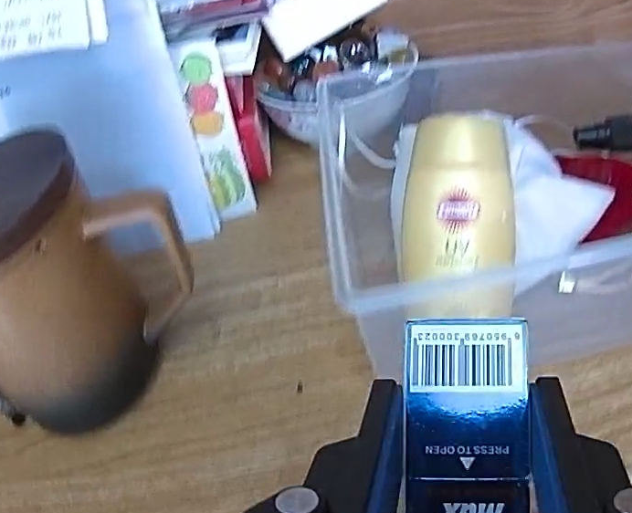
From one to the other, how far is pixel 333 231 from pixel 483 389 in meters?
0.102

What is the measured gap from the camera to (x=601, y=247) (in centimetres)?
17.0

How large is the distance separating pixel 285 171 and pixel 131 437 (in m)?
0.196

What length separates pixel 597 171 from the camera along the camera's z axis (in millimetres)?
269

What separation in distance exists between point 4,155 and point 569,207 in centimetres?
25.5

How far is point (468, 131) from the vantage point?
0.225 m

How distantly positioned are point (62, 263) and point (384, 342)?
4.93 inches

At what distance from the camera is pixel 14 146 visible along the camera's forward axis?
0.720 ft

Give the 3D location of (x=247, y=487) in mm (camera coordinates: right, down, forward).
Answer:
(-32, 93, 215)

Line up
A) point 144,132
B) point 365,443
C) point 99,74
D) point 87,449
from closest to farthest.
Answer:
point 365,443 → point 87,449 → point 99,74 → point 144,132

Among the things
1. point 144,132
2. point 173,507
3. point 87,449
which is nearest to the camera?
point 173,507

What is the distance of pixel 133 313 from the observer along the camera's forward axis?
0.247 meters

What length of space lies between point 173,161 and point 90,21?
0.371 feet

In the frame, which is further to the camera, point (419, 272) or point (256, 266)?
point (256, 266)

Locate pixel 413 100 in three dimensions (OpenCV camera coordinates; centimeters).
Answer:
(5.2, -8.7, 30.1)

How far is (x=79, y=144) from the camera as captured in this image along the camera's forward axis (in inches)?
11.40

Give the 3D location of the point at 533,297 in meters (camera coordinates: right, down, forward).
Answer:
(0.075, 0.014, 0.184)

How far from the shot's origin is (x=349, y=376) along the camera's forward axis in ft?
0.801

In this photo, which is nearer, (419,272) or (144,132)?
(419,272)

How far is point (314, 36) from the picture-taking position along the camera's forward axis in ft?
1.036

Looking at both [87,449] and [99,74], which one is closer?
[87,449]

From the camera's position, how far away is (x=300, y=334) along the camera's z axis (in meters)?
0.267

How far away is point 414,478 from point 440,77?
236 millimetres
